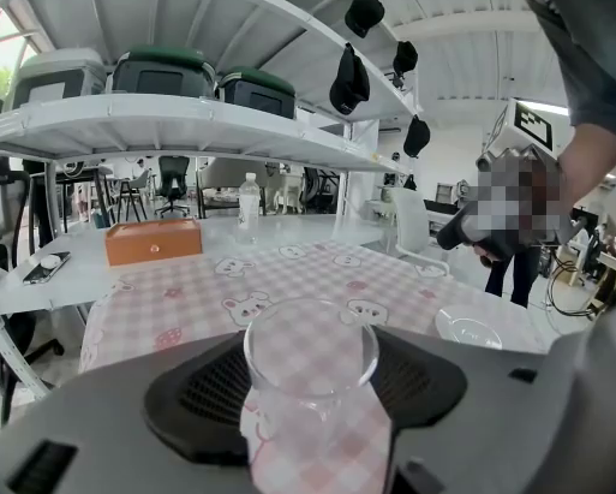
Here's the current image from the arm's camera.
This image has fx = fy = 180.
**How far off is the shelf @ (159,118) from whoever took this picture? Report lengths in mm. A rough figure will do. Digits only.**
259

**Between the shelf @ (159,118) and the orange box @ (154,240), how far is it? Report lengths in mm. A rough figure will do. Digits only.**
284

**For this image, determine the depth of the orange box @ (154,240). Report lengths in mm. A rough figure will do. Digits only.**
368

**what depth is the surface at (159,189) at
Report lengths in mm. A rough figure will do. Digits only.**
2485

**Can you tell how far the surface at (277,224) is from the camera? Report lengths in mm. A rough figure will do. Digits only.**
932

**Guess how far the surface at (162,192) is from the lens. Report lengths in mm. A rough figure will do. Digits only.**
2500

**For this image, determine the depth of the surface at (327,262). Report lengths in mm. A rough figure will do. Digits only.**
478

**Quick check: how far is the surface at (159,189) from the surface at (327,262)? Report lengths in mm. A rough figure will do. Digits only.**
3440

